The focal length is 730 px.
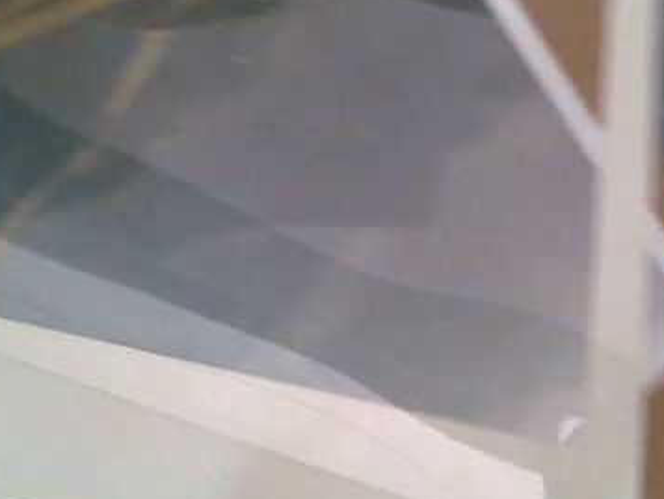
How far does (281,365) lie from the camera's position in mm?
234

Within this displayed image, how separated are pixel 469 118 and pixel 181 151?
11.2cm

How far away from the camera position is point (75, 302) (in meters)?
0.219

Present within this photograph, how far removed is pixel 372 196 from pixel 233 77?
0.064 meters

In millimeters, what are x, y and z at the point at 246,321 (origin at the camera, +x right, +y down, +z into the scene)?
(-27, 23, 234)

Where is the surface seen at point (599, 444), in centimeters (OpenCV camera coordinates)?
(9.6, 7.0, 26.2)

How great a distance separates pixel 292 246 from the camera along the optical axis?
24.6 cm

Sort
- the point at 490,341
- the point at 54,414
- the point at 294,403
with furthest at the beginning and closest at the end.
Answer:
the point at 490,341 > the point at 294,403 > the point at 54,414

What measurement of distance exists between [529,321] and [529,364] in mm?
16

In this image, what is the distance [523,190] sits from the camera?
0.281 meters

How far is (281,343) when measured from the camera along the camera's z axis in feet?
0.773

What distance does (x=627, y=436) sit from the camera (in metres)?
0.267

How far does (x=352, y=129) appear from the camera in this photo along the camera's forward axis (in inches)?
10.45

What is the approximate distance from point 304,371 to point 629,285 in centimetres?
13.7

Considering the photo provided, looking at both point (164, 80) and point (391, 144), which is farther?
point (391, 144)

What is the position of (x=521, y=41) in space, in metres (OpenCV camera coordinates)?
(0.078, -0.085, 0.301)

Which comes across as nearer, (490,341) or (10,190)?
(10,190)

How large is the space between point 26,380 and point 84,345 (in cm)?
1.9

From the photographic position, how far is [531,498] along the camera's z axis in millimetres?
248

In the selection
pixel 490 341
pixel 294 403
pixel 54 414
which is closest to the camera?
pixel 54 414

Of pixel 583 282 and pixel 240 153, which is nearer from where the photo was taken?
pixel 240 153

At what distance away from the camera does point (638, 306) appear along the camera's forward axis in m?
0.284

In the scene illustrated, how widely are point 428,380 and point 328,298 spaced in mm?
44
